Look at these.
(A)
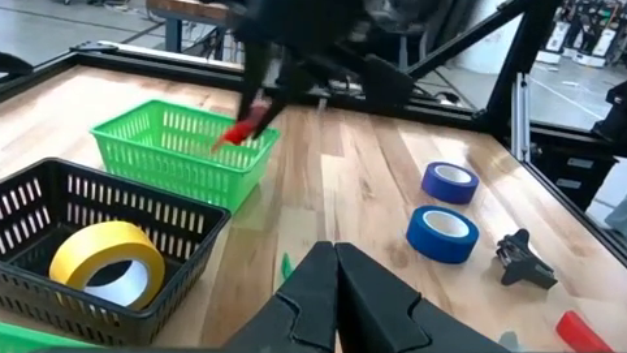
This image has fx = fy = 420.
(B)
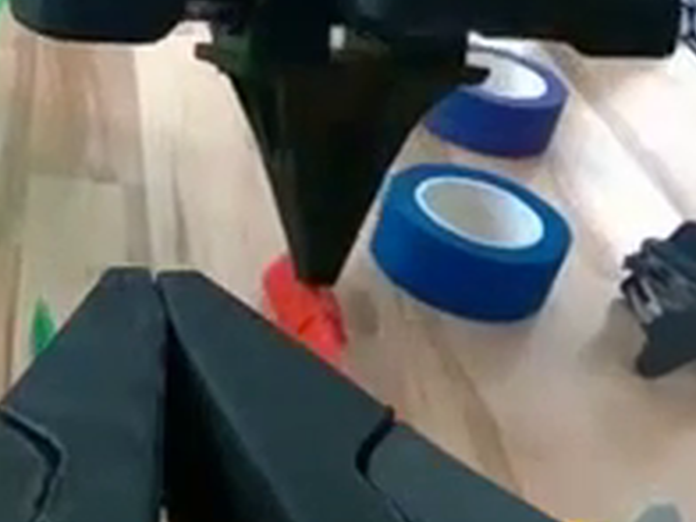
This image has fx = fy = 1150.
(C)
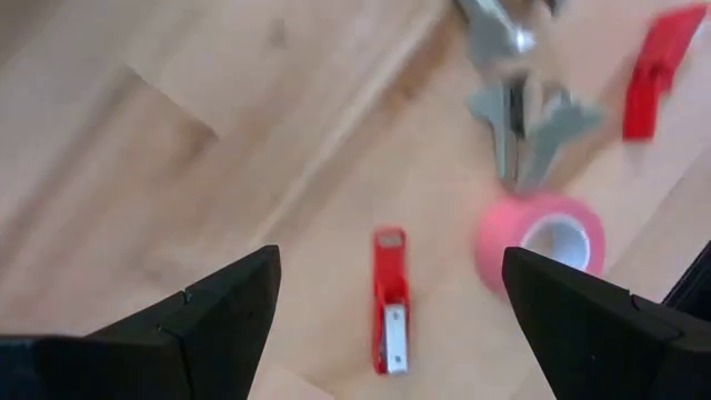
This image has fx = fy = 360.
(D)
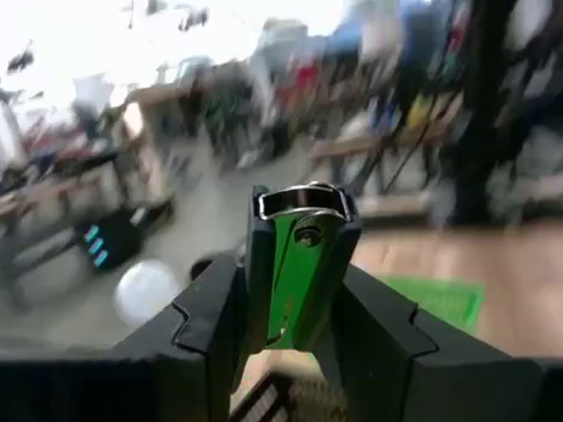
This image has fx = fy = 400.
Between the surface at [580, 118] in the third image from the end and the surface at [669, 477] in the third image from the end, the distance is 24.9 centimeters.
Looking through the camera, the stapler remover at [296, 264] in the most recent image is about 7.9 centimeters away.
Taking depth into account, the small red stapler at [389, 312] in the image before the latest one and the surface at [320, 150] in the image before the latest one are 8.6 centimeters apart.
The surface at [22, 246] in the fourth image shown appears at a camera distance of 361.8 centimeters.
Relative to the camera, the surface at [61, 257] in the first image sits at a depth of 24.5 centimeters.
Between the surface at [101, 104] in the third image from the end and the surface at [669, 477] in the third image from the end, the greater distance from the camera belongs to the surface at [101, 104] in the third image from the end.
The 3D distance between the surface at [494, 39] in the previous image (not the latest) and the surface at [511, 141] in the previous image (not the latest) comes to 5.2 centimeters.
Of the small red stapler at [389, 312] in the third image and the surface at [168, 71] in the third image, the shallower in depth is the surface at [168, 71] in the third image.
